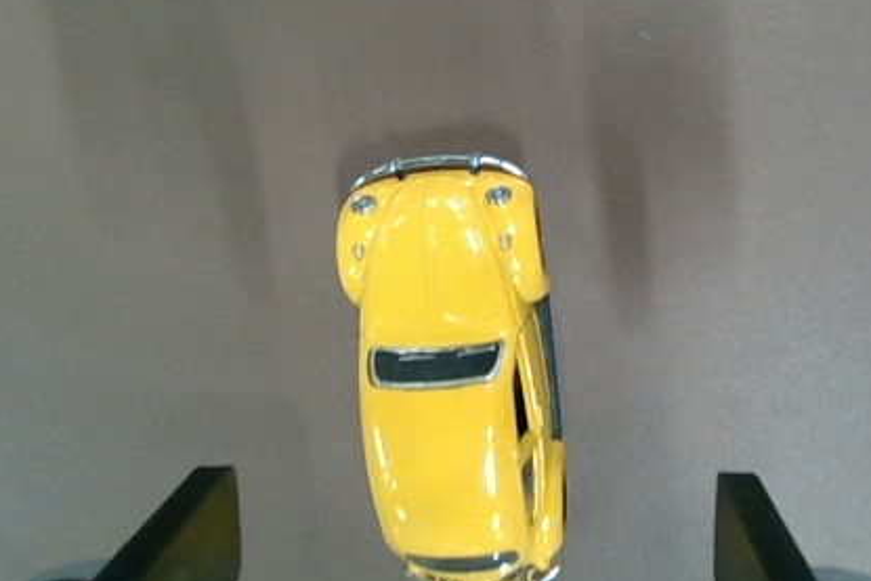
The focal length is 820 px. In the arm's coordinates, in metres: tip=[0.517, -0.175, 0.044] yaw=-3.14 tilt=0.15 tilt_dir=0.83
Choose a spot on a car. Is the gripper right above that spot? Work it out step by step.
Car: pixel (448, 380)
Where the gripper would land: (492, 459)
Error right in the image ≈ -0.010 m
Error up in the image ≈ 0.017 m
Image right, in the arm's axes = (cos(yaw), sin(yaw)) = (cos(-3.14), sin(-3.14)) = (-1.000, -0.002)
Image up, in the arm's axes = (-sin(yaw), cos(yaw)) = (0.002, -1.000)
Move = error right × image right + error up × image up = -0.010 × (-1.000, -0.002) + 0.017 × (0.002, -1.000) = (0.010, -0.017) m
Target = tip + move = (0.517, -0.175) + (0.010, -0.017) = (0.527, -0.192) m
Distance to move = √(0.010² + (-0.017)²) = 0.01972 m
Lined up (within 0.02 m)? 0.01972 < 0.02, so yes
